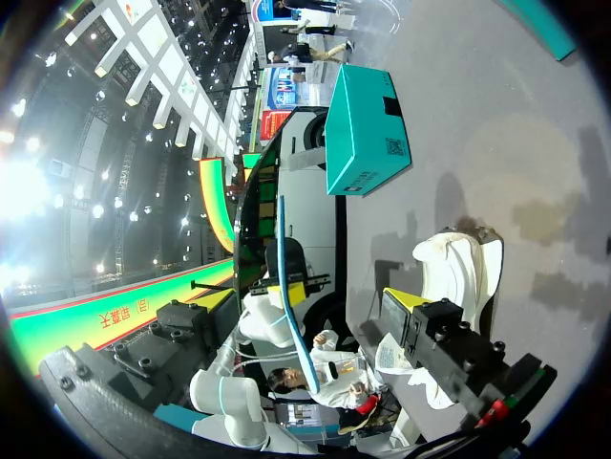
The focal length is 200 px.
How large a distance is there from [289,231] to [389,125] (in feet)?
7.491

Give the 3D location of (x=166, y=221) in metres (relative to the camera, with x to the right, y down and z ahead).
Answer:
(-4.282, 0.036, 4.964)

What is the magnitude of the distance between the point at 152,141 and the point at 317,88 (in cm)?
514.9

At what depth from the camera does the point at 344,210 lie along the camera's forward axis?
279.3 cm

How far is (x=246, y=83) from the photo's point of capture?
6736mm

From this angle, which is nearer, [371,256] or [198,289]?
[371,256]

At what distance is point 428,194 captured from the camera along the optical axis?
35.1cm

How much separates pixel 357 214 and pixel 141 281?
5879 millimetres

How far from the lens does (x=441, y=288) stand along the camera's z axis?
0.200 metres

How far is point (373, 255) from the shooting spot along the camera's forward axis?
65.1 centimetres

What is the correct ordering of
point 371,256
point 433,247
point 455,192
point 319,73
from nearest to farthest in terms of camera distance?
point 433,247 → point 455,192 → point 371,256 → point 319,73

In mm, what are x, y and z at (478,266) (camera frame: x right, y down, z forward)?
(199, 54, 172)

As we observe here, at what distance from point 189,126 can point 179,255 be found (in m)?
4.258

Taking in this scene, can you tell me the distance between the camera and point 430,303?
0.074 metres

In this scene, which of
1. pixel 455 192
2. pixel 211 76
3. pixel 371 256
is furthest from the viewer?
pixel 211 76

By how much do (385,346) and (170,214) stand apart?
6.570 metres

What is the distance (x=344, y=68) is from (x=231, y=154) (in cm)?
737.3

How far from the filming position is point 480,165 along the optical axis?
0.672 ft

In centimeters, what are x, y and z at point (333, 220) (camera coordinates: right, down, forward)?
(32.3, 0.2, 275.1)

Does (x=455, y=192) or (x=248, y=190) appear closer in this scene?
(x=455, y=192)

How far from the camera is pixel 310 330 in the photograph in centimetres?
252.5

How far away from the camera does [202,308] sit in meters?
0.073

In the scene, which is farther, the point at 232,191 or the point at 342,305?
the point at 232,191
